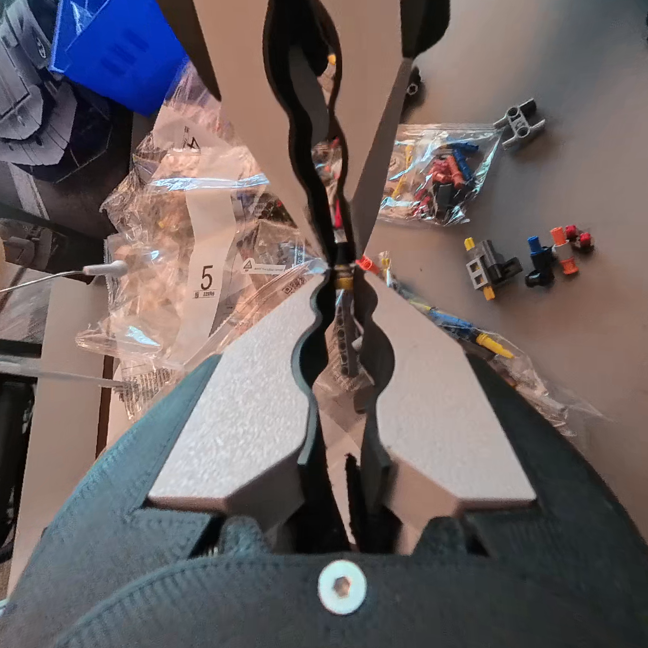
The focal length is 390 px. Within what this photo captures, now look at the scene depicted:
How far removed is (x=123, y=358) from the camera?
12.82 inches

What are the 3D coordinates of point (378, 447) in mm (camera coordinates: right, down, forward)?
(11, 23, 72)

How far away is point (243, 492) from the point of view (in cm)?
6.5

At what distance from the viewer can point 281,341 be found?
0.100 metres

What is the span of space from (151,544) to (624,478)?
19.6 centimetres

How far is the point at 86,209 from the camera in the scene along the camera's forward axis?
45.6 centimetres

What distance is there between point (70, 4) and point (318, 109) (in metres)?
0.524

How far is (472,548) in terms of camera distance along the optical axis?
0.195 feet

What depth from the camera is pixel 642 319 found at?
0.565ft

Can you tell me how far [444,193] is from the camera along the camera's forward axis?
0.771ft

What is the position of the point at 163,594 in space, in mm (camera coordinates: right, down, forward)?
(-20, 34, 50)

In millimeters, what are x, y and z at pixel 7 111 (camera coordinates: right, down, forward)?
(-319, -215, 410)

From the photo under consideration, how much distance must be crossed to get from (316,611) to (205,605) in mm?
14

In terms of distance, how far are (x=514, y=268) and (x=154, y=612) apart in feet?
0.696

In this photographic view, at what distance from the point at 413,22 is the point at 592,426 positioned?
0.182 metres

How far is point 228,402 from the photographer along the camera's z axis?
0.083 metres

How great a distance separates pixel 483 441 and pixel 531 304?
0.516 ft

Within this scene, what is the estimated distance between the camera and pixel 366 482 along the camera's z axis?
0.080 metres
